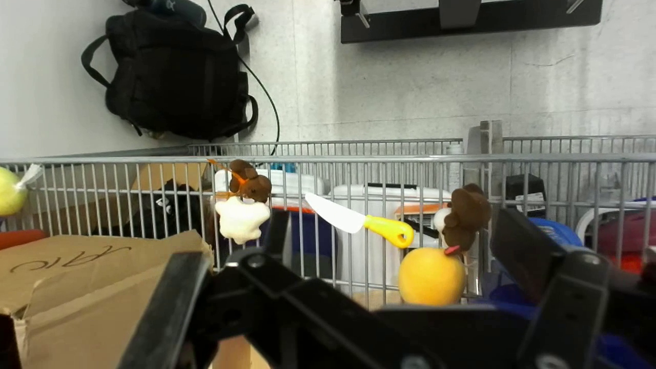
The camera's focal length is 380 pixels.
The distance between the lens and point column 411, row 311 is 10.0 cm.
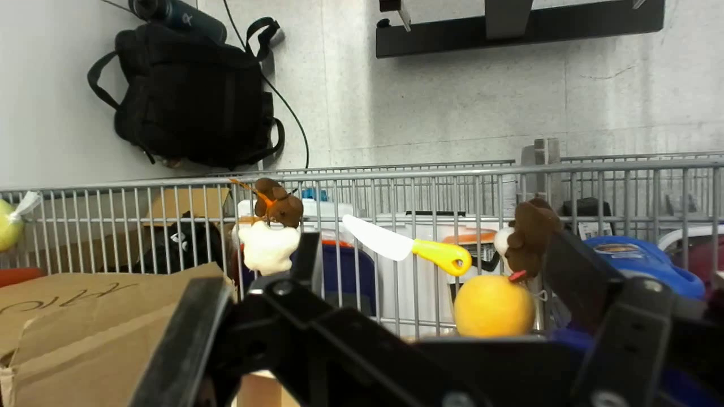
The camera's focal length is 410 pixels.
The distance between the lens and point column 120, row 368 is 35.3 cm.
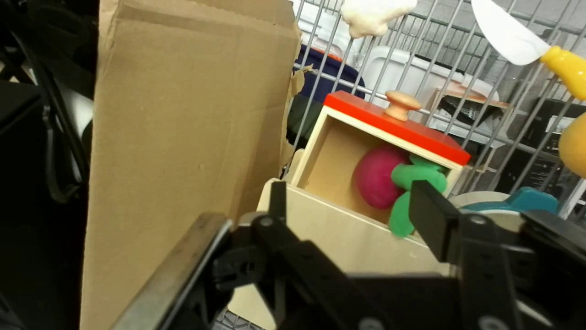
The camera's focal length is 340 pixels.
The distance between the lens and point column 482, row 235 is 12.3 cm.
